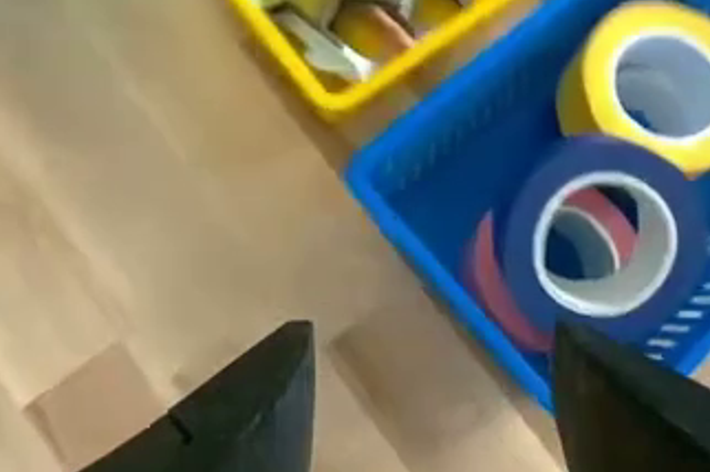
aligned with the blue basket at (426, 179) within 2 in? Yes
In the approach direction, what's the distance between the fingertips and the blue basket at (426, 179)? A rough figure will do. 6 in
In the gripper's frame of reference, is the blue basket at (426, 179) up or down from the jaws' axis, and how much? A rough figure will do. Down: 1 in
